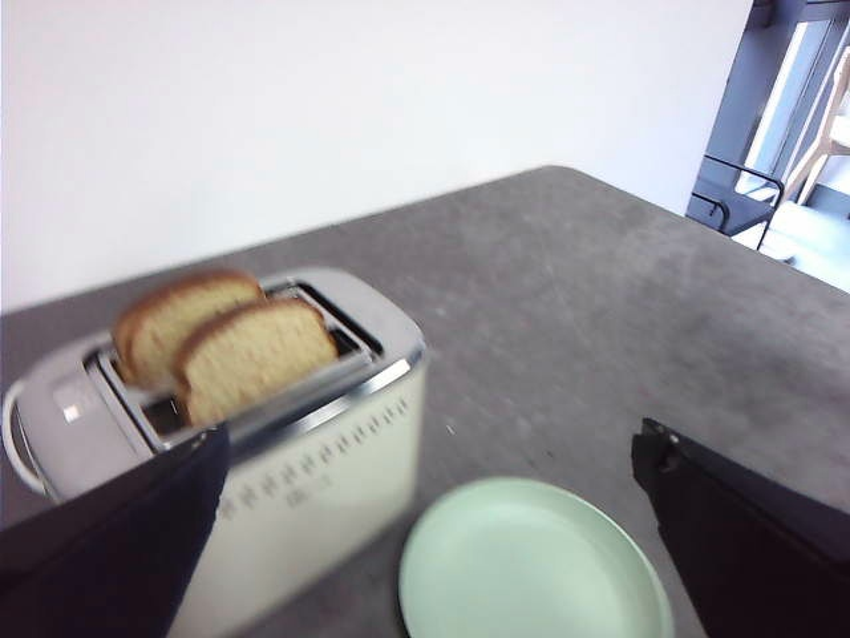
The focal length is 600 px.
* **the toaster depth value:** 39.1 cm
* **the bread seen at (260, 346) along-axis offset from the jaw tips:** 23.1 cm
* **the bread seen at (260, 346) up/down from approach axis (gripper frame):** Down 7.5 cm
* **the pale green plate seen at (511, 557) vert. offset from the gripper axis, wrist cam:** Down 28.6 cm
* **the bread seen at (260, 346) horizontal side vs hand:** Left
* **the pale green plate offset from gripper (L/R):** Right 6.4 cm
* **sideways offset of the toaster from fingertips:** Left 7.0 cm
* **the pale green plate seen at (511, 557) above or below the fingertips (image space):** Below
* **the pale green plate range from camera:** 49.8 cm
